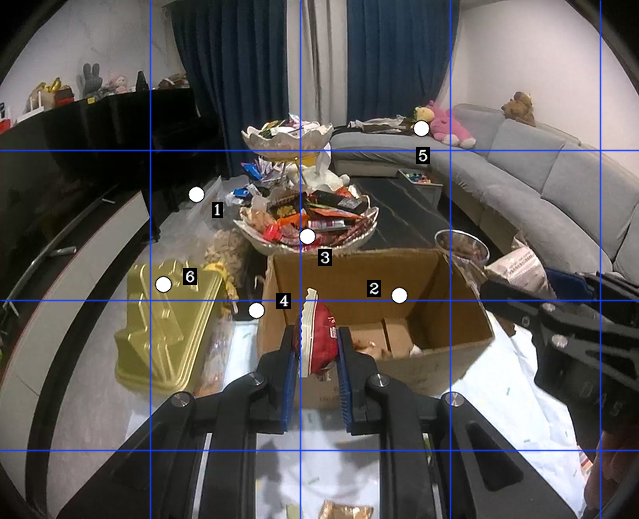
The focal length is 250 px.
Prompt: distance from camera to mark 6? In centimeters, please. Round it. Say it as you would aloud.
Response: Twenty-five centimetres.

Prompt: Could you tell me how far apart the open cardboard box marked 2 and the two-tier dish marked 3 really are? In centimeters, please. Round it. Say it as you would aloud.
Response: Nineteen centimetres.

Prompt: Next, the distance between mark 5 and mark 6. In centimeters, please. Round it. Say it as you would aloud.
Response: Two hundred forty-two centimetres.

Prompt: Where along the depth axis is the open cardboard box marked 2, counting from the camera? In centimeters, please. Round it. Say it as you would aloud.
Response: Thirty-five centimetres.

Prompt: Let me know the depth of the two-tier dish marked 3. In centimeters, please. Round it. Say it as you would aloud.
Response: Forty-three centimetres.

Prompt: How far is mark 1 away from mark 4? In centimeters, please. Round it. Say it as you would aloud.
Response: Two hundred two centimetres.

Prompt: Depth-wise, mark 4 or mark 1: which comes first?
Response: Mark 4.

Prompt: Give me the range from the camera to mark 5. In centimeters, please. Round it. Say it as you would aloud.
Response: One hundred eighty-eight centimetres.

